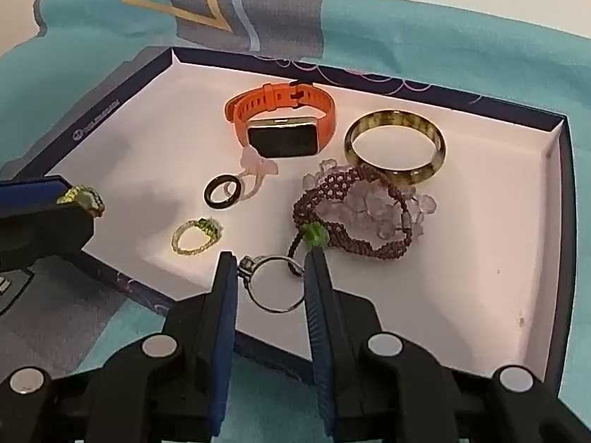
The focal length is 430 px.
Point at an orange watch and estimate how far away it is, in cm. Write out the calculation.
Pixel: (299, 136)
Edges: (231, 122), (335, 117)
Span in pixels = √((335 − 231)² + (122 − 117)²) = 104 px
Physical span ≈ 6.4 cm
Depth = focal length × physical span ÷ span in pixels = 430 × 6.4 ÷ 104 = 26.5 cm
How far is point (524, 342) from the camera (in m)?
0.154
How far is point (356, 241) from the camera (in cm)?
20.7
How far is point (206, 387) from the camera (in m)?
0.072
